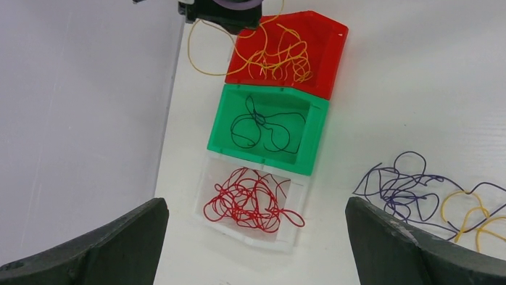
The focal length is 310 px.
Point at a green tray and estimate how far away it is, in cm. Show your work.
Pixel: (271, 117)
Edges: (217, 111), (320, 137)
Span in the image = sqrt((320 - 217)^2 + (137 - 111)^2) = 106 px
Actual span: about 18.4 cm
Distance from the camera = focal length * actual span / span in the image = 310 * 18.4 / 106 = 53.8 cm
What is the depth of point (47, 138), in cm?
57.0
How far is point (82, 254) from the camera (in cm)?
8.1
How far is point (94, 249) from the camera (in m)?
0.085
